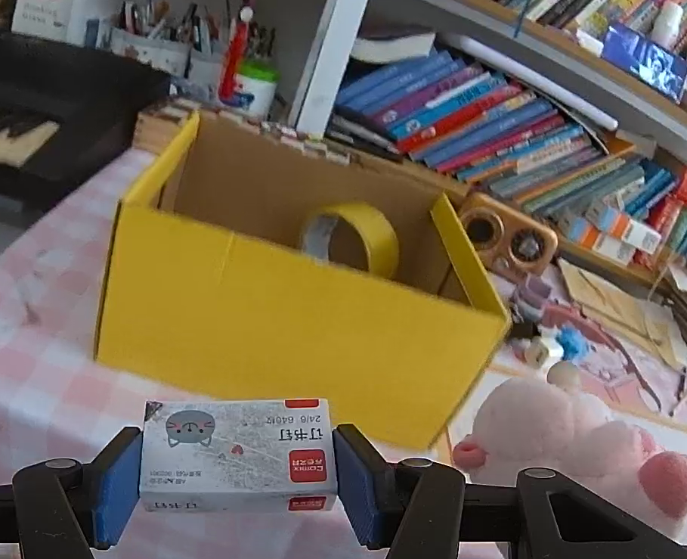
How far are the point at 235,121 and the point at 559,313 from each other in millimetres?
496

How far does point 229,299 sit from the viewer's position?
0.31m

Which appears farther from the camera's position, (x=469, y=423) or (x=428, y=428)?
(x=469, y=423)

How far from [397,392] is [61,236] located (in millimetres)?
304

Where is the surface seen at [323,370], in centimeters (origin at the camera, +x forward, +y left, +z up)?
(33.8, 1.1, -5.5)

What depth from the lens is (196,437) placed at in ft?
0.45

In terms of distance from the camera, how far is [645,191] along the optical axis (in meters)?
0.91

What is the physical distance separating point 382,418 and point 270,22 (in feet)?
2.70

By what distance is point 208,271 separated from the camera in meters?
0.30

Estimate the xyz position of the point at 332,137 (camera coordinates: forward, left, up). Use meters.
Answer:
(0.824, 0.013, 0.211)

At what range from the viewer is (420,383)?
34.7cm

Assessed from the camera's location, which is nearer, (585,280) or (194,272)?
(194,272)

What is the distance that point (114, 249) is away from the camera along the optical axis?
0.29 m

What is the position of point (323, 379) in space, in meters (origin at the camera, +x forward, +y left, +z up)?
(0.342, 0.011, -0.061)

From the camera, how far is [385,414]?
359 millimetres

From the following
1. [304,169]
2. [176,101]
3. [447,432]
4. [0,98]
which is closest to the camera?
[447,432]

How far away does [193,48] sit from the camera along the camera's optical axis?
885 millimetres

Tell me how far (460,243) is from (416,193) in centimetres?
9.2

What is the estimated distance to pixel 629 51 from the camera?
749 mm

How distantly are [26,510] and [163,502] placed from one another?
0.06 m

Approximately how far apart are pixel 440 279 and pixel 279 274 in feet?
0.60

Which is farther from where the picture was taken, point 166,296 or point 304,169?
point 304,169

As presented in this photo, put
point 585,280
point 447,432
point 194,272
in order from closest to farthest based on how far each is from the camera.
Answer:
1. point 194,272
2. point 447,432
3. point 585,280
